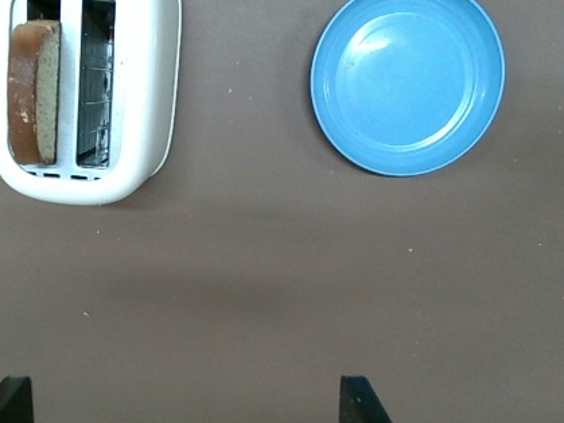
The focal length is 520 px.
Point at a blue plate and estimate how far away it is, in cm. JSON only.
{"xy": [409, 77], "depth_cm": 54.4}
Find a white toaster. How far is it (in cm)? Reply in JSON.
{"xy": [76, 63], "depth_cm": 39.8}
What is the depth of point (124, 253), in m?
0.592
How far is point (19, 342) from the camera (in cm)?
61.5
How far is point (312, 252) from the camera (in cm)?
58.9
